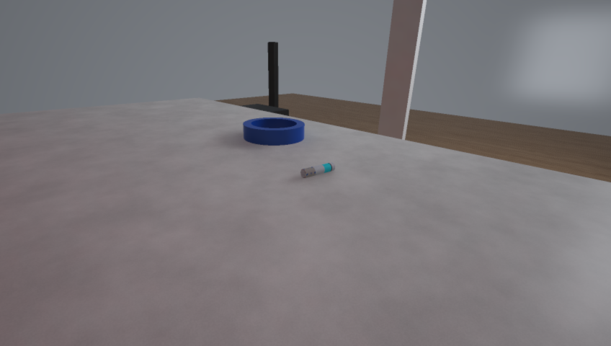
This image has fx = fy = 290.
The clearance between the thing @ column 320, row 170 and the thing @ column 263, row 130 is 11.8 centimetres.
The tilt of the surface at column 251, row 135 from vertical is 0 degrees.
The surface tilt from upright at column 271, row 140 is 0 degrees.
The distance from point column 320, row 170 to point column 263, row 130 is 14.6 centimetres.
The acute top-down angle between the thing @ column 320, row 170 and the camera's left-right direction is 36 degrees.
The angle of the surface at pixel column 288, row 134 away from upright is 0 degrees.
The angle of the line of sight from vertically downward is 68 degrees.
